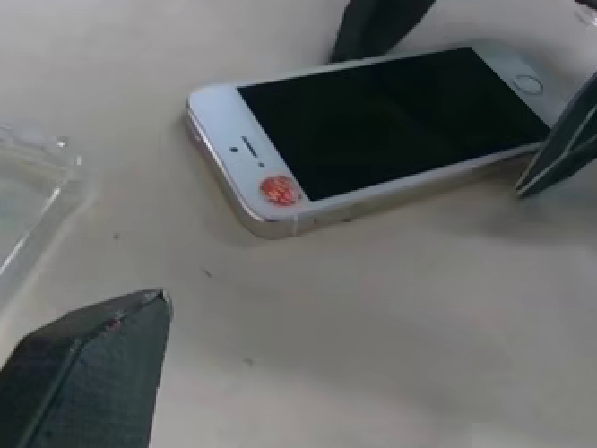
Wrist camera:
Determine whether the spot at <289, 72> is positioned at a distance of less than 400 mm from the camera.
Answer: yes
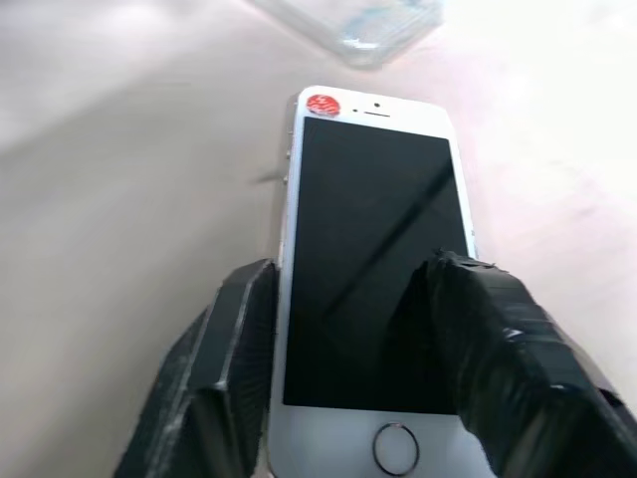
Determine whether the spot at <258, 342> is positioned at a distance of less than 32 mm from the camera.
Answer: no
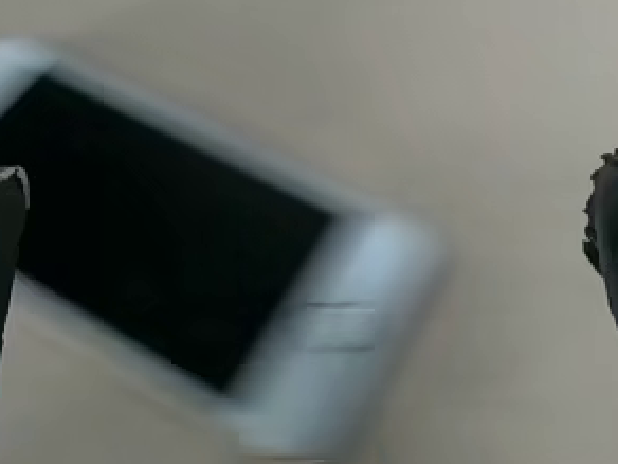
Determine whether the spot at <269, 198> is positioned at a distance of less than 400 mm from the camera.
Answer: yes
